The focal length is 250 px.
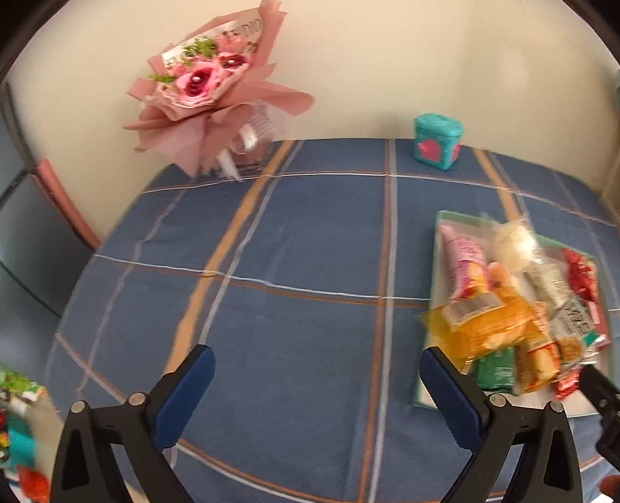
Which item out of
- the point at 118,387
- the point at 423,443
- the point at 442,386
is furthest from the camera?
the point at 118,387

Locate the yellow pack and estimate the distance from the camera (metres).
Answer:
[487,325], 0.142 metres

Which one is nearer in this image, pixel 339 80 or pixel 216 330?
pixel 216 330

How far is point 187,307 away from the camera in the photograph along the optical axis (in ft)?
0.947

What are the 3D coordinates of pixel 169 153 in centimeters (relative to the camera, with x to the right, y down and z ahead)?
(-21.8, -15.8, 31.8)

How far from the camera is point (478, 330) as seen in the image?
0.143 meters

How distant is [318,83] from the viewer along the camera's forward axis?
1.431 feet

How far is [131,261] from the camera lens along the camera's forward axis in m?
0.379

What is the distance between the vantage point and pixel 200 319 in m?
0.274

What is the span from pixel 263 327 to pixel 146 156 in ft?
2.416

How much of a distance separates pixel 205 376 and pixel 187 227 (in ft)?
1.221

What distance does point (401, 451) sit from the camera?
5.86 inches

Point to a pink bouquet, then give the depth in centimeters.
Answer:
(206, 93), 28.3 centimeters

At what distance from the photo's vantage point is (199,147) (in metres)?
0.360

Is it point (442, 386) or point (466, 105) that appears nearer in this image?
point (442, 386)

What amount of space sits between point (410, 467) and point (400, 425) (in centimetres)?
4.3

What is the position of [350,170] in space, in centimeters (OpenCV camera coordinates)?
(7.2, -14.6, 41.8)

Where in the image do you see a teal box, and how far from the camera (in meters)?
[437,141], 0.358 meters

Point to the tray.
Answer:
[425,399]

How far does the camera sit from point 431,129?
1.145 feet

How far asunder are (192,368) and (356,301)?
0.204m
